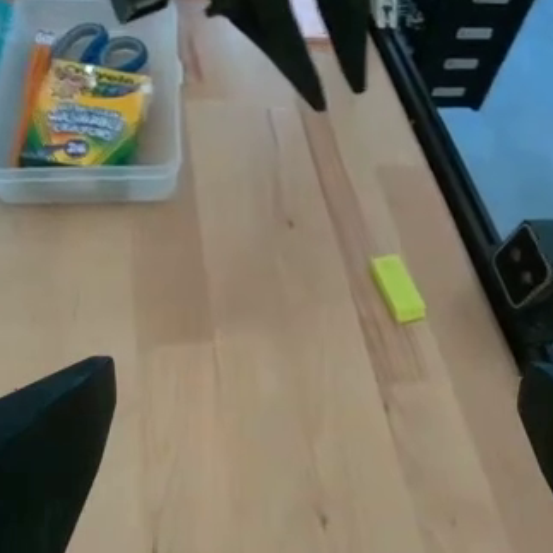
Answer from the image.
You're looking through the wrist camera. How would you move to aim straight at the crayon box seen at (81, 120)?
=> left by 14.0 cm / up by 3.7 cm
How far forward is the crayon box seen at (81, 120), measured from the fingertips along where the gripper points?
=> 30.1 cm
